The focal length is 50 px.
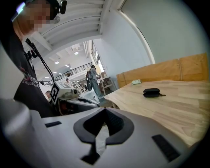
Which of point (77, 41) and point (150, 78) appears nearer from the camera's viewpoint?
point (150, 78)

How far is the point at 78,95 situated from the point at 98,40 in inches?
111.97

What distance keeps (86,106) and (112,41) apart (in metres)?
1.654

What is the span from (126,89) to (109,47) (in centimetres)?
148.3

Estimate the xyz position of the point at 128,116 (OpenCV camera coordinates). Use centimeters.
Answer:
(3.5, 5.0, 6.1)

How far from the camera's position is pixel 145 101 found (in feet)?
1.160

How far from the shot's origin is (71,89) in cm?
17.3

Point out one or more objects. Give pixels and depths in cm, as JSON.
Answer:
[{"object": "case", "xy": [151, 92], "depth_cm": 36.4}]

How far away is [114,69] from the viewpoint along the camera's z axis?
170.4 cm

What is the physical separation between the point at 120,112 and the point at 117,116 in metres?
0.013

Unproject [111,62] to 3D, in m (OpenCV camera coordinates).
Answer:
(0.234, -0.749, 1.734)

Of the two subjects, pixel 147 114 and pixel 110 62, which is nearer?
pixel 147 114

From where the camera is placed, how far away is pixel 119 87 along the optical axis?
65.19 inches

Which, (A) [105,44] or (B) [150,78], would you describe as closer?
(B) [150,78]

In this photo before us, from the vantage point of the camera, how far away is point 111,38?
116.8cm

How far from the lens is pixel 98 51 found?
257.6 cm

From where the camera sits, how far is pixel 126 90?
0.745 metres

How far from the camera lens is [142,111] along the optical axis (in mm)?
273
